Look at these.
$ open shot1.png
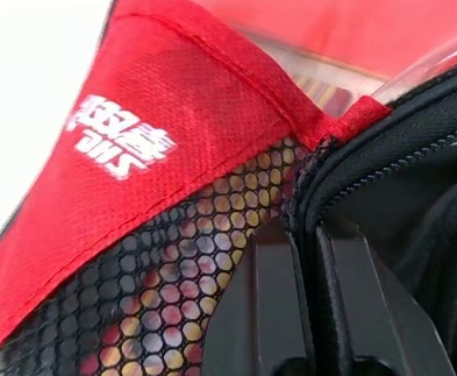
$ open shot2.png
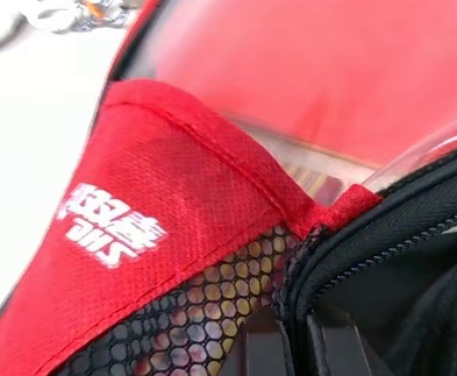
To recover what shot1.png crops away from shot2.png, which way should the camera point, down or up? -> up
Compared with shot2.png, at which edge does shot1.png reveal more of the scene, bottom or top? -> bottom
